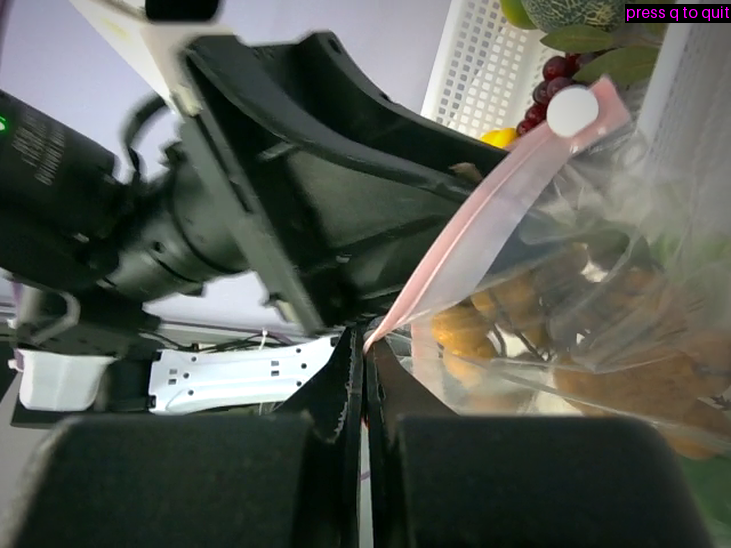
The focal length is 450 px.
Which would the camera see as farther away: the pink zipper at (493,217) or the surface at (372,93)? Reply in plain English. That's the surface at (372,93).
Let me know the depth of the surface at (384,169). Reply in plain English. Looks like 135 mm.
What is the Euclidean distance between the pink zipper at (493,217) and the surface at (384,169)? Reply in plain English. 36 mm or so.
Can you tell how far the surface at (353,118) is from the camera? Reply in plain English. The surface at (353,118) sits about 179 mm away.
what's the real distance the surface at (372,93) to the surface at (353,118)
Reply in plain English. Close to 14 mm.
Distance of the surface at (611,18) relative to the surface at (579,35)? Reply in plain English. 25 mm or so.
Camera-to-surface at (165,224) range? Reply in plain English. 185 mm from the camera.
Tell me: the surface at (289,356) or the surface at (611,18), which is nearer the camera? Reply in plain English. The surface at (611,18), I think.
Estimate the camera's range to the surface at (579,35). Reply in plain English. 371 mm from the camera.
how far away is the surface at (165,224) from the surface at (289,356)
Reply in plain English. Straight line: 296 mm.
